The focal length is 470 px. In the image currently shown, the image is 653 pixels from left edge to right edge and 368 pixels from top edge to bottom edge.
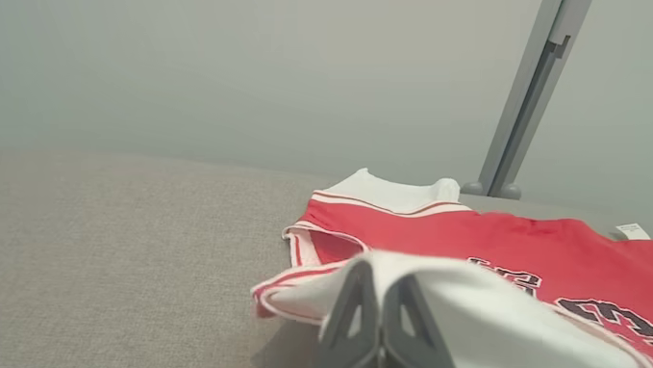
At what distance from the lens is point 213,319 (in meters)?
0.311

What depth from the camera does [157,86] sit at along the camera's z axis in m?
0.742

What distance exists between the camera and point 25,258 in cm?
34.9

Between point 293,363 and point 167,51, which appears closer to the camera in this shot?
point 293,363

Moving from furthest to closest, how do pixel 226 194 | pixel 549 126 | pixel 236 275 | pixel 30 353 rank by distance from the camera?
1. pixel 549 126
2. pixel 226 194
3. pixel 236 275
4. pixel 30 353

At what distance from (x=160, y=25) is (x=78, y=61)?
130mm

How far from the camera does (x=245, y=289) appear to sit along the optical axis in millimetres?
338

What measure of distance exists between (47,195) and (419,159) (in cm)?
54.6

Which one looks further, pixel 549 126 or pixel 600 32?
pixel 549 126

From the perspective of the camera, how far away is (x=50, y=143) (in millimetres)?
783

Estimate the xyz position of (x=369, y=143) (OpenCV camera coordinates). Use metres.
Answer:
(0.072, -0.066, 0.788)

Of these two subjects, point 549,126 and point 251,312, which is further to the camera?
point 549,126

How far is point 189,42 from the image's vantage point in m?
0.711

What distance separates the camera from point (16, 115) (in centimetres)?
76.1

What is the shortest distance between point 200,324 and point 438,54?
554 millimetres

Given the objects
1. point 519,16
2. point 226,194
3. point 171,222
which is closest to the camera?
point 171,222

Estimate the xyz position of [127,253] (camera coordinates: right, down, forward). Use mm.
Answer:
(-144, 52, 360)

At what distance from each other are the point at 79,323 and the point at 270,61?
50.3 cm

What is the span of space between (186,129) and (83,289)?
1.573ft

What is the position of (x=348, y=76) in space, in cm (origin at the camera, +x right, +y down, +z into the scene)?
(3.5, -15.9, 73.2)

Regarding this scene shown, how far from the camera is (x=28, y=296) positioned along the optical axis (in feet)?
1.041

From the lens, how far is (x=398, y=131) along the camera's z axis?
777 millimetres

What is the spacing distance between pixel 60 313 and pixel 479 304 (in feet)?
0.917
